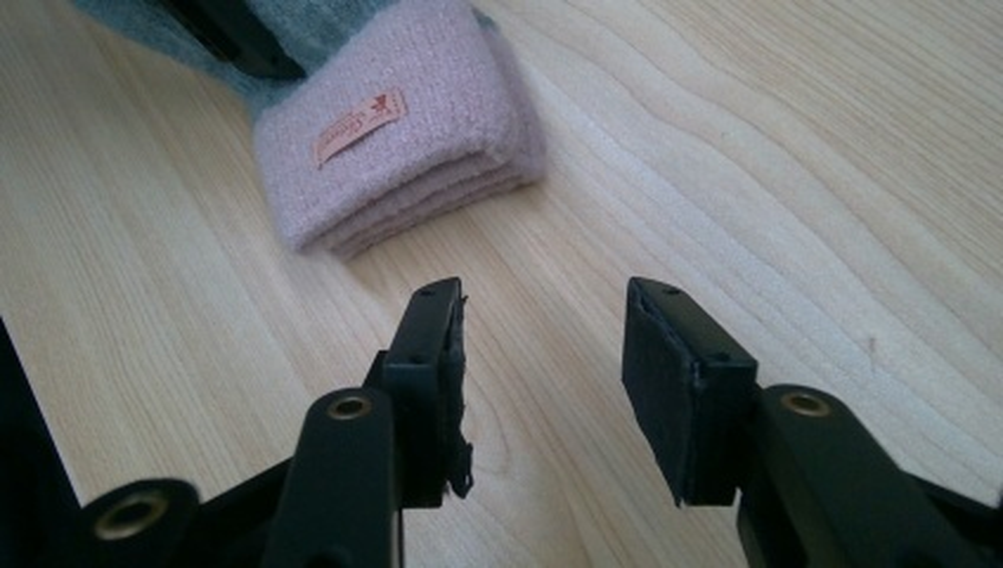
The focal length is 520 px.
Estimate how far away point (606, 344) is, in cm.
15.2
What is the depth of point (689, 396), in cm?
7.1
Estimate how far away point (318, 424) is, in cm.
6.5
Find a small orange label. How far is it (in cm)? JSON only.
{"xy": [382, 110], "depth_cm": 15.9}
